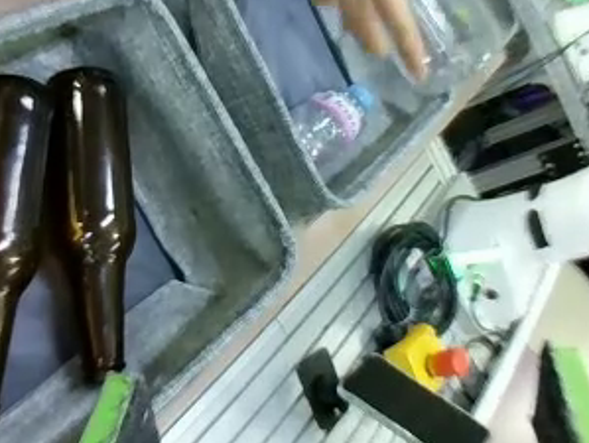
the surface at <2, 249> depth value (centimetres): 36.1
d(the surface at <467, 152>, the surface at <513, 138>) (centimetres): 19.4
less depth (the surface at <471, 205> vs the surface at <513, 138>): surface at <471, 205>
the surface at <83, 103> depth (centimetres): 41.1
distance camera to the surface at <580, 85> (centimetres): 202.7
